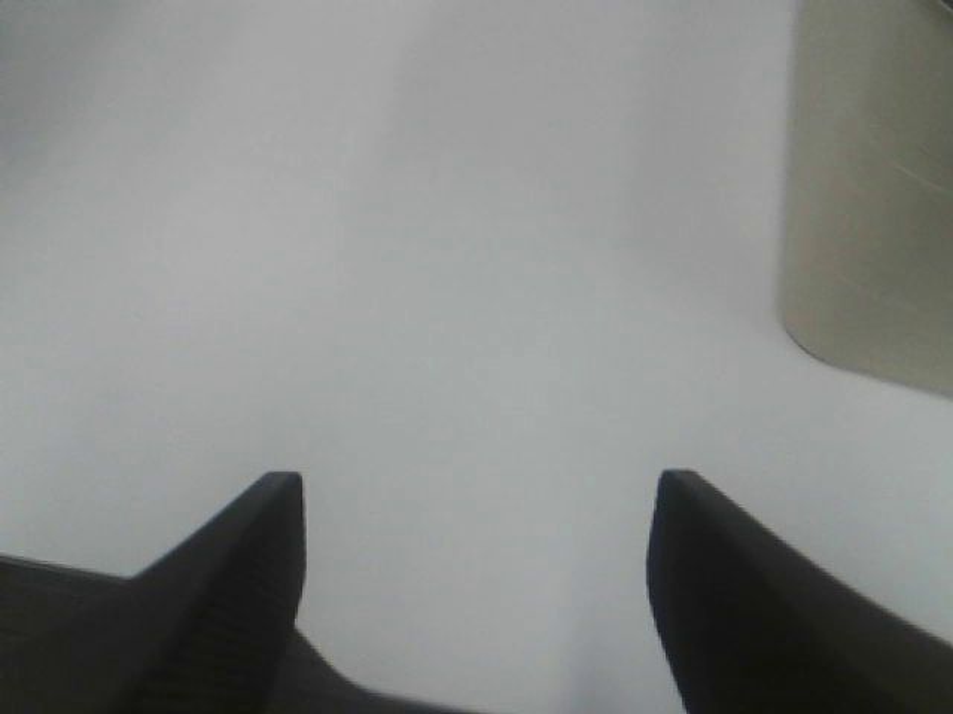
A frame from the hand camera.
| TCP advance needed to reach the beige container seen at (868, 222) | 18 cm |
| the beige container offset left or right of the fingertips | right: 16 cm |
